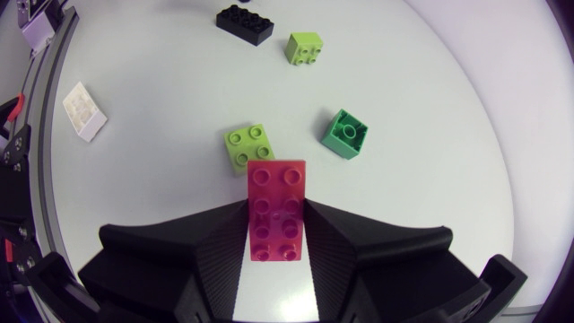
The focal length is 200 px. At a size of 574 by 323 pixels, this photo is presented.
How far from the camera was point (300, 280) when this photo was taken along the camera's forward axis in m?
0.14

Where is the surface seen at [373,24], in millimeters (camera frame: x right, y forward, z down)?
(172, 293, -231)

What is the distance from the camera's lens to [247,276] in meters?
0.14

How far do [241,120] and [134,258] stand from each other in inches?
5.83

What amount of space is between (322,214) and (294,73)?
0.17m

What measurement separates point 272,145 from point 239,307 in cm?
13.9

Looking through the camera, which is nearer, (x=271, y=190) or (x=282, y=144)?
(x=271, y=190)

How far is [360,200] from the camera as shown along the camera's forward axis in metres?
0.17

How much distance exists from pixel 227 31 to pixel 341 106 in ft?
0.52

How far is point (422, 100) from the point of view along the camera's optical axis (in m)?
0.25

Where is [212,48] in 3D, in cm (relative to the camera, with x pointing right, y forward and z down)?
(-7.4, 19.5, -11.2)

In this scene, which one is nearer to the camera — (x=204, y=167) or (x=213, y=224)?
(x=213, y=224)

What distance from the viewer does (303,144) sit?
0.593 ft

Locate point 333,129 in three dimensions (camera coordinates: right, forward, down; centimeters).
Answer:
(4.5, 16.6, -1.8)

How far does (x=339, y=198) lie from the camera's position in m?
0.17

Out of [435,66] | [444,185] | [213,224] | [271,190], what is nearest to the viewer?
[213,224]

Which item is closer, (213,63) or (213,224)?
(213,224)

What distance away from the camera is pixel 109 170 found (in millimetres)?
134

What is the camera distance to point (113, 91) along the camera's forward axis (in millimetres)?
155

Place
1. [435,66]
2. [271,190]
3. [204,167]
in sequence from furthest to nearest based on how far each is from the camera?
[435,66], [204,167], [271,190]

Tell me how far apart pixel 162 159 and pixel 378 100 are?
9.41 inches

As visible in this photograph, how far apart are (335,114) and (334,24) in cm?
17.4

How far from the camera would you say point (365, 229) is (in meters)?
0.06
